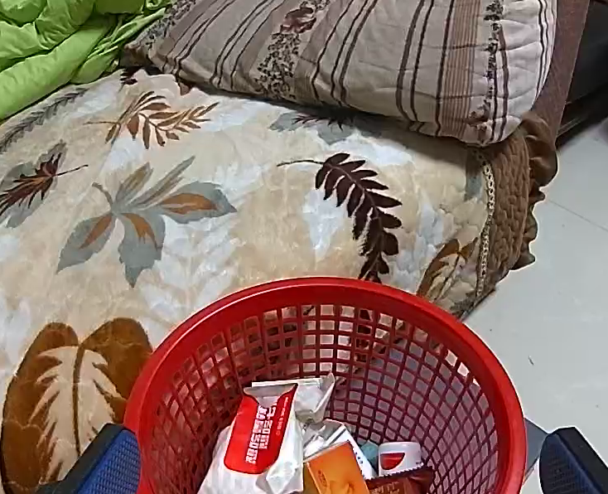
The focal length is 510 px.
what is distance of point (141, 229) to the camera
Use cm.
38.9
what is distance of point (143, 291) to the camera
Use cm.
33.7
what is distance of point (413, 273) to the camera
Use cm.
45.4
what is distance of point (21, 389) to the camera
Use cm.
26.7
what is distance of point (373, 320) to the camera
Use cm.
32.8
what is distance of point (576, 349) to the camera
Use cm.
83.0
